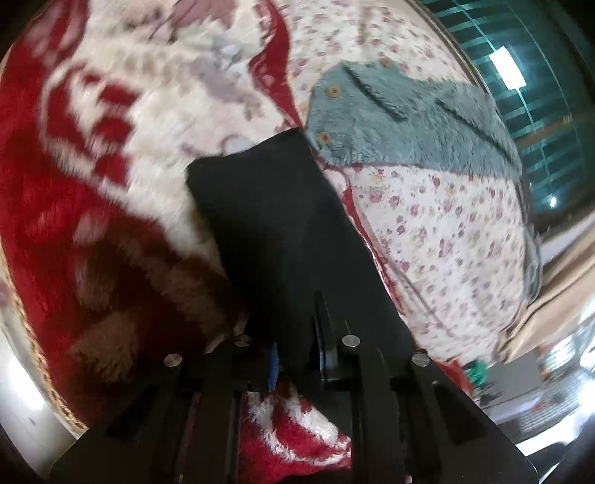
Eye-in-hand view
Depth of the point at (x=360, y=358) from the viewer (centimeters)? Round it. 7 cm, roughly.
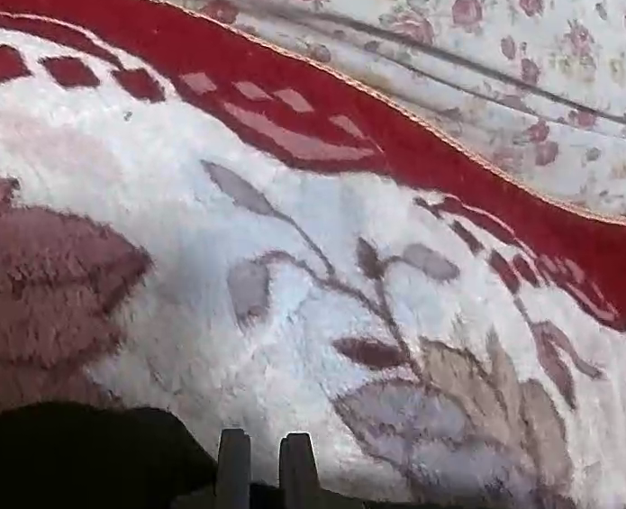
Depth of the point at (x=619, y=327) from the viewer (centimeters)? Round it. 40 cm, roughly.
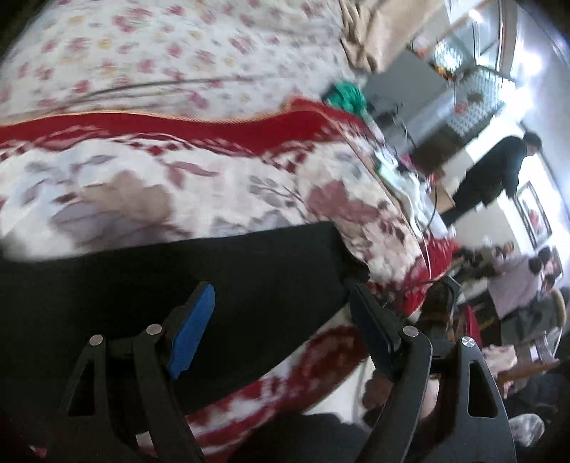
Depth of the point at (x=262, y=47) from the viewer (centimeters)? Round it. 38 cm, roughly.
